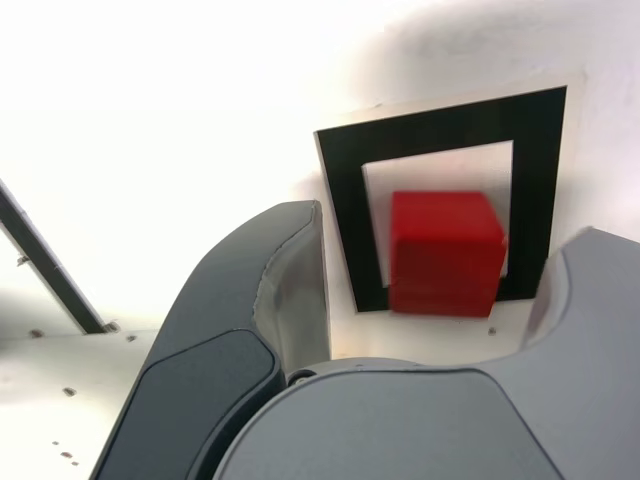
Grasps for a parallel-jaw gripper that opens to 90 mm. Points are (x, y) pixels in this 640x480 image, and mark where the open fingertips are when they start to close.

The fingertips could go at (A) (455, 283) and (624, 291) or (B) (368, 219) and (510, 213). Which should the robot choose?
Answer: B

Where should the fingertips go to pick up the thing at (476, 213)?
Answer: [[364, 243], [509, 243]]

